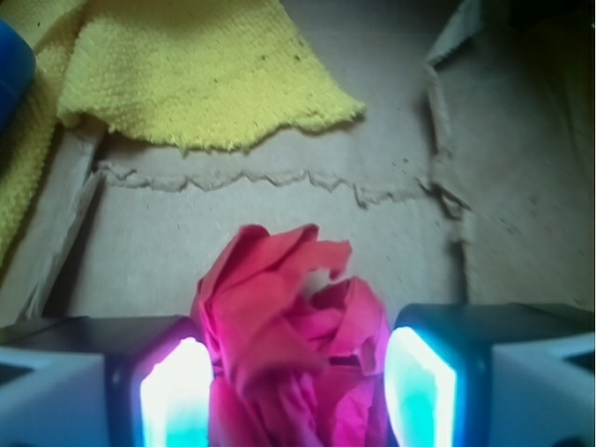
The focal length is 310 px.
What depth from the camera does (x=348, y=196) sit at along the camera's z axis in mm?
93

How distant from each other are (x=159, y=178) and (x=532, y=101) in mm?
127

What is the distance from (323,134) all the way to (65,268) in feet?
0.278

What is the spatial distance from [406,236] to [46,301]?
3.76 inches

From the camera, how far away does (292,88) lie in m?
0.101

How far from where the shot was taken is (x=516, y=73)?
0.334 feet

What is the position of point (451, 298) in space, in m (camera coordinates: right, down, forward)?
(0.046, 0.020, 0.083)

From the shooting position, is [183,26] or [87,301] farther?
[183,26]

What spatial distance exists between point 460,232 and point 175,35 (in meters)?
0.109

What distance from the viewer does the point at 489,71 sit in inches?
3.95

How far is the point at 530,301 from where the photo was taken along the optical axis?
0.080 metres

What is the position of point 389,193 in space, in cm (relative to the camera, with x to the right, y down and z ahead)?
(3.2, -1.0, 9.2)

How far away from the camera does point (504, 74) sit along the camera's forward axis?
0.332ft

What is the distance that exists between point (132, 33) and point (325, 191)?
0.078m

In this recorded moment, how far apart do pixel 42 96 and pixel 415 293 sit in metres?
0.123

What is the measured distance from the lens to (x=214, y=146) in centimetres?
9.5

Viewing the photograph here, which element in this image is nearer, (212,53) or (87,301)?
(87,301)

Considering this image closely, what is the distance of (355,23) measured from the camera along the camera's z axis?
0.361 feet

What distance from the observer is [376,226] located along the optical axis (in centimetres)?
9.0

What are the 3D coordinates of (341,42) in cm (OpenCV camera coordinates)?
(2.1, -6.7, 10.8)
